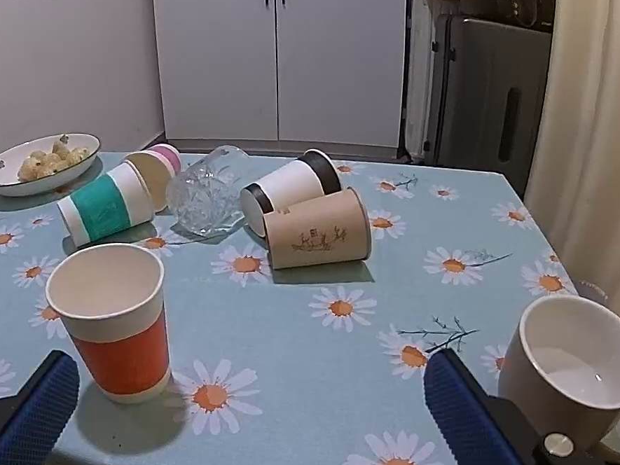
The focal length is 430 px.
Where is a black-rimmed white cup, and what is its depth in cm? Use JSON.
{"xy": [310, 175], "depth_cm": 43.0}
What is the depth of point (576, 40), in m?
0.813
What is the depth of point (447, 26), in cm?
105.5
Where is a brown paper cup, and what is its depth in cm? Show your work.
Pixel: (329, 229)
Edge pixels: (266, 236), (369, 221)
Size in the image = √((369 − 266)² + (236 − 221)²) = 104 px
Physical size ≈ 9.0 cm
Depth = focal length × physical size ÷ size in the image = 430 × 9.0 ÷ 104 = 37.2 cm
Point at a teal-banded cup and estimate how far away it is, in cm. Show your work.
Pixel: (111, 204)
Edge pixels: (64, 220), (147, 187)
Size in the image = √((147 − 64)² + (220 − 187)²) = 89 px
Physical size ≈ 9.3 cm
Depth = focal length × physical size ÷ size in the image = 430 × 9.3 ÷ 89 = 44.9 cm
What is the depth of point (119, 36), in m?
1.403
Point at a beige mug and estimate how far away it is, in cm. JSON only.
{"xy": [574, 368], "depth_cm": 23.6}
